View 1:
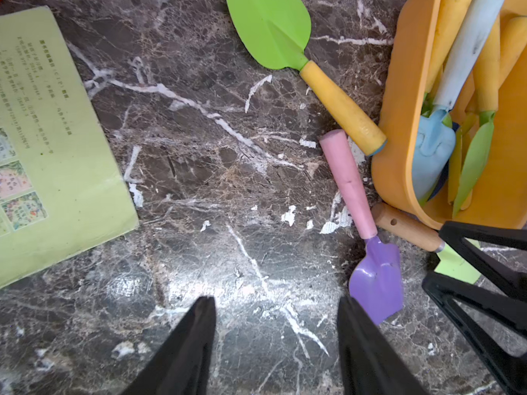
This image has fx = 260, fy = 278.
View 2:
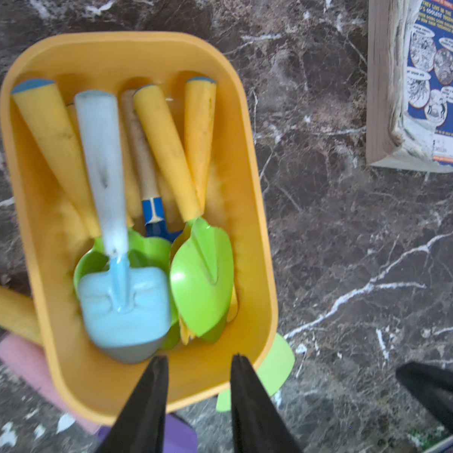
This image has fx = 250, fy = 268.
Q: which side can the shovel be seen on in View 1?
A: right
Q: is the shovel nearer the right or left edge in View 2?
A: left
